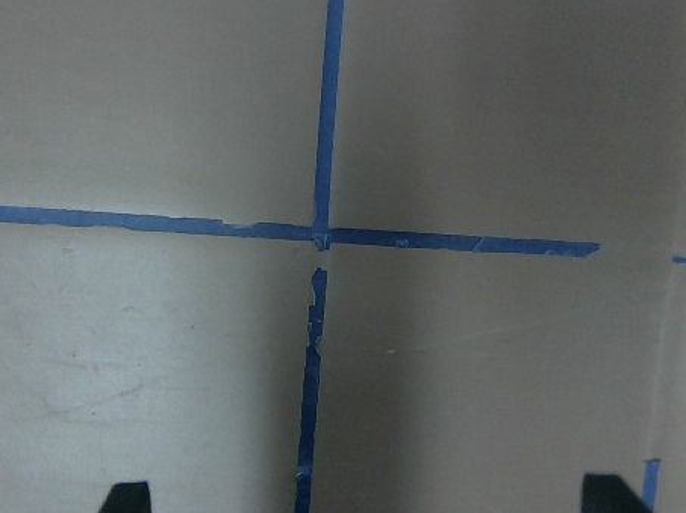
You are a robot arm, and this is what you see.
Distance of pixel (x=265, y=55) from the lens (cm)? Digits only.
42.8
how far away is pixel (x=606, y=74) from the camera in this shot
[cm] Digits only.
45.5
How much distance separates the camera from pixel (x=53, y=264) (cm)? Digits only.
43.4
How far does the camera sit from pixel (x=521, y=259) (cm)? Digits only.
47.0
